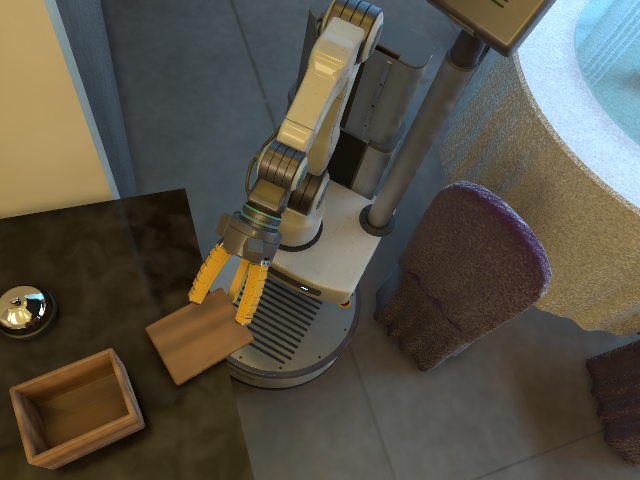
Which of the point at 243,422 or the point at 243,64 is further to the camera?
the point at 243,64

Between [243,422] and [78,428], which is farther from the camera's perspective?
[243,422]

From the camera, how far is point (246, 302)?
2.600 ft

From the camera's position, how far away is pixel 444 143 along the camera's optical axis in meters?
2.28

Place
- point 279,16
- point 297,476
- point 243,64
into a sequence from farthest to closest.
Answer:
point 279,16, point 243,64, point 297,476

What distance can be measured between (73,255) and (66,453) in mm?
325

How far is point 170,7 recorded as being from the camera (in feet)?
8.68

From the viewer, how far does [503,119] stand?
1793mm

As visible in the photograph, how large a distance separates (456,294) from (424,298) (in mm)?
167

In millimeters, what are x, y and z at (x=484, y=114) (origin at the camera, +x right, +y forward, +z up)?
(617, 1935, 470)

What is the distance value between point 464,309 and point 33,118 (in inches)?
47.17

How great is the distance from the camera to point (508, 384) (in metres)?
2.00

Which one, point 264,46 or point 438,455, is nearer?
point 438,455

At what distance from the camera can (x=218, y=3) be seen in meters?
2.72

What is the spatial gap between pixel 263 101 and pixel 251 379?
1.36 metres

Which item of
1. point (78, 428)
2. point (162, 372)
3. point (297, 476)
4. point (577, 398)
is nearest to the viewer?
point (78, 428)

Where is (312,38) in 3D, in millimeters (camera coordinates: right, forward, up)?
(-14, 992, 387)

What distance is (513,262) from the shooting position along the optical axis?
1.23 m

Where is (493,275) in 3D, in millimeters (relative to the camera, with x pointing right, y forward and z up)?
(443, 1318, -91)

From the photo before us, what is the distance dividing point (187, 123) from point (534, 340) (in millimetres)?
1758

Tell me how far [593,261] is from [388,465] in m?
0.98

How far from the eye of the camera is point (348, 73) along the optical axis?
2.663 feet

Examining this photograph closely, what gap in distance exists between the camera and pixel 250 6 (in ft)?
9.01
